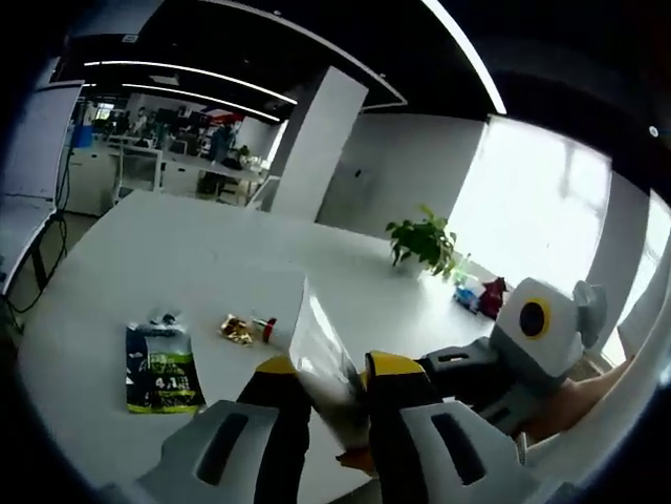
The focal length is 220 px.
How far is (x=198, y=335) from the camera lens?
0.980 feet

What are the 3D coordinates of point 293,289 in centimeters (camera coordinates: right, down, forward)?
(-12.4, 9.7, 57.1)

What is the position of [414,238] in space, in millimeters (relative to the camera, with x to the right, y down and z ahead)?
(360, -65, 1035)

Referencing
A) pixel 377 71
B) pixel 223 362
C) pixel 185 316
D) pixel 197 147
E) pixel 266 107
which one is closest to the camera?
pixel 223 362

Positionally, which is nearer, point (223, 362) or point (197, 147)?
point (223, 362)

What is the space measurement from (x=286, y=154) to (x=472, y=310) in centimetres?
272.6

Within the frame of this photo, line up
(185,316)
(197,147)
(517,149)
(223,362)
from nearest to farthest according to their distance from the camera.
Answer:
(223,362)
(185,316)
(517,149)
(197,147)

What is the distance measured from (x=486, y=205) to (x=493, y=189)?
207 mm

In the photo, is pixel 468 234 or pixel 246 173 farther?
pixel 246 173

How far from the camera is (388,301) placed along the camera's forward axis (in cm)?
72.4

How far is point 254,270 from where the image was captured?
1.885 feet

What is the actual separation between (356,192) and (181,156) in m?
2.672

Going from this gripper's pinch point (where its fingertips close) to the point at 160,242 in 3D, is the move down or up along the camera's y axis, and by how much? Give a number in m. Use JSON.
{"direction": "up", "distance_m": 0.079}

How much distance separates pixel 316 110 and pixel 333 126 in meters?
0.355

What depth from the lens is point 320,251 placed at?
0.924 metres

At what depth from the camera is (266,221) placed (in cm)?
103.5

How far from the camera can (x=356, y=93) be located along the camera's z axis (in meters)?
2.617

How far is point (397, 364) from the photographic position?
0.086 meters

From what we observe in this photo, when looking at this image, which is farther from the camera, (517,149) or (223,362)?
(517,149)

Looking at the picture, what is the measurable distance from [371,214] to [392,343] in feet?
9.541

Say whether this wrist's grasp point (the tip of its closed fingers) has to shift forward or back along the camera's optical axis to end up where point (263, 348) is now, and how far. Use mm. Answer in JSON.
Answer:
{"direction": "forward", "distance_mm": 222}

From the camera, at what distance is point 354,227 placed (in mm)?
3499

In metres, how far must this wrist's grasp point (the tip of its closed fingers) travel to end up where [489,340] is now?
0.129

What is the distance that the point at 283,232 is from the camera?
0.975 metres

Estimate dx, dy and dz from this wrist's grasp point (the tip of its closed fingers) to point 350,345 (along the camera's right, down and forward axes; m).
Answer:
(0.025, 0.147, 0.318)

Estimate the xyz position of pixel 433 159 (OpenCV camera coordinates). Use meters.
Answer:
(1.234, -1.232, 2.581)

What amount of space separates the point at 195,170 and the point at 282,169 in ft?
3.915
